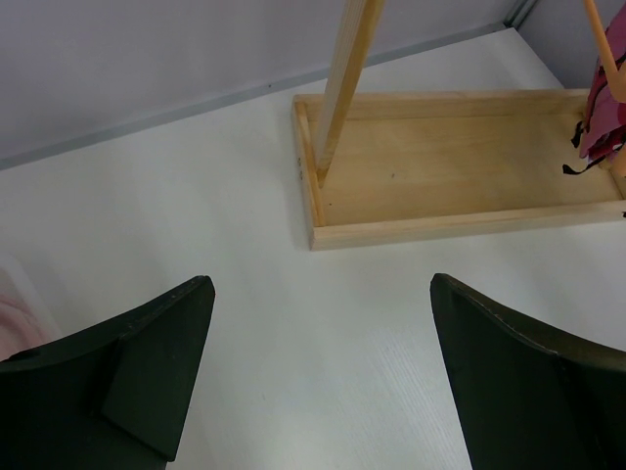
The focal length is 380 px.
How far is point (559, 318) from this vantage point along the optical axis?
1.826ft

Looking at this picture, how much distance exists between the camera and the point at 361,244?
547mm

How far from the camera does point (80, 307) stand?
1.553 feet

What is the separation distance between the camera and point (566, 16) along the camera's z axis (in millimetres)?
731

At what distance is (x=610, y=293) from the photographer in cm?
58.5

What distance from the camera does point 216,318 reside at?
491 millimetres

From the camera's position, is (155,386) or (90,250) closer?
(155,386)

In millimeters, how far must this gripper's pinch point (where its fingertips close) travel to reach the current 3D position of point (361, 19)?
244

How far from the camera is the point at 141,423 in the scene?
9.3 cm

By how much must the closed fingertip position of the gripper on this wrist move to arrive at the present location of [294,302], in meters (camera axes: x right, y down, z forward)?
(-0.032, 0.070, 0.364)

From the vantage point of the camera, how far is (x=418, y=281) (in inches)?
21.61

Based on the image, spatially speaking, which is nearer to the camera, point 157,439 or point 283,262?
point 157,439

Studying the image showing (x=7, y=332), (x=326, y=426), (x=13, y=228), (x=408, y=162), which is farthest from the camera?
(x=408, y=162)

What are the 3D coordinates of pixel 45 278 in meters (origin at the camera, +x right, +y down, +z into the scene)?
(-0.347, 0.055, 0.481)

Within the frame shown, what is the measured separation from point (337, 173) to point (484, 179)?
0.246 meters

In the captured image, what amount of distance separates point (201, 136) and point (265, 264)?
0.231 meters

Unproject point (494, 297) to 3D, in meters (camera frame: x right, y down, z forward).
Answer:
(0.258, 0.090, 0.556)

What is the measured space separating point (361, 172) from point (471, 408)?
1.680 feet

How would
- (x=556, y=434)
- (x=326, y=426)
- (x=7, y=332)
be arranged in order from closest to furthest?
(x=556, y=434)
(x=7, y=332)
(x=326, y=426)

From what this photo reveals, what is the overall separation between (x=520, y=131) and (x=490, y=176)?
12.6cm

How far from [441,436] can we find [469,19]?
0.747 m

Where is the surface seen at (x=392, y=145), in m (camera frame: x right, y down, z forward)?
(0.123, -0.148, 0.627)

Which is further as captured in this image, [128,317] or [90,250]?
[90,250]

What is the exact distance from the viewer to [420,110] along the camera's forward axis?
638 millimetres

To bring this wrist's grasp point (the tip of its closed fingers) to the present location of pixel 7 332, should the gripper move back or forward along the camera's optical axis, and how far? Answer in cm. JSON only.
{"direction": "forward", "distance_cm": 12.2}

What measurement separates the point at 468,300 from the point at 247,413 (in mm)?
414

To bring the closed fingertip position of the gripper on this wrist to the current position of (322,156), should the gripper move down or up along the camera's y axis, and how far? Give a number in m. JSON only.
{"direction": "up", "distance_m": 0.121}
